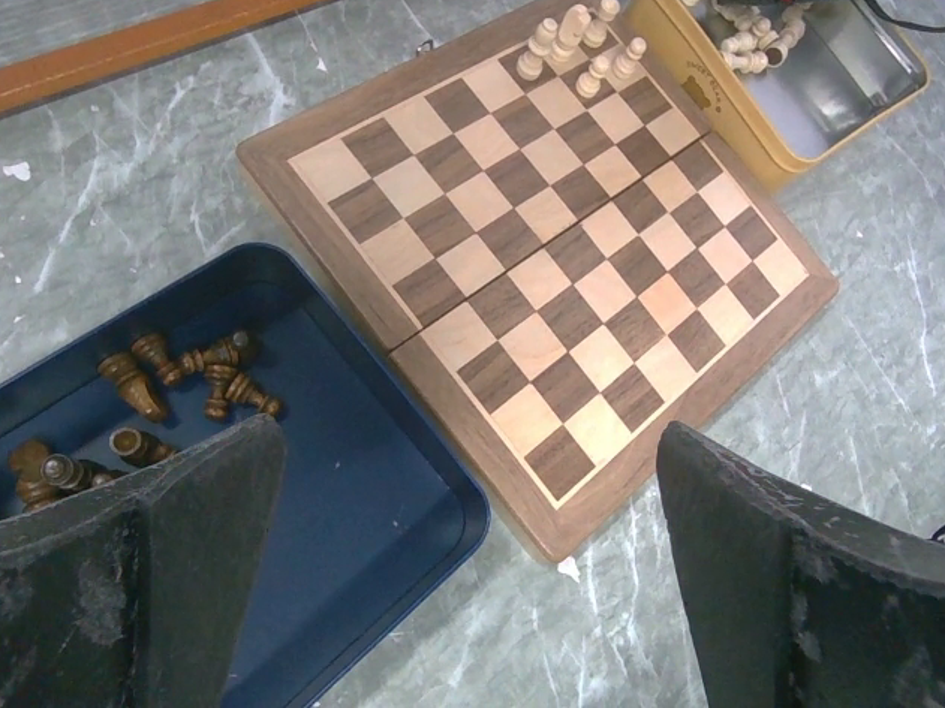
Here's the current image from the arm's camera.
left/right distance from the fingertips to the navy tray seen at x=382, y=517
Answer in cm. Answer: 5.3 centimetres left
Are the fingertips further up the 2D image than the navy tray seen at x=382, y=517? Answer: yes
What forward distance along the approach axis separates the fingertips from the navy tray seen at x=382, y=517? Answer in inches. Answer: around 2.6 inches
